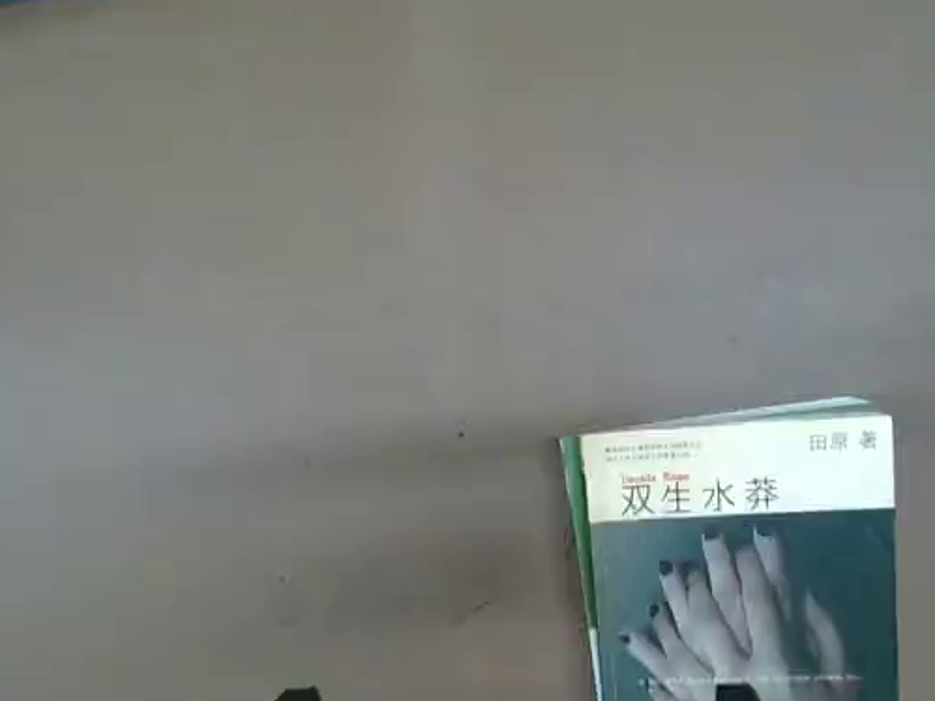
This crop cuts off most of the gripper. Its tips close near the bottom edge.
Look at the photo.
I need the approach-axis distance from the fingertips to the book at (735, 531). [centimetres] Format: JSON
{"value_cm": 24.5}

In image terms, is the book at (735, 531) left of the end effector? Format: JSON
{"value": false}

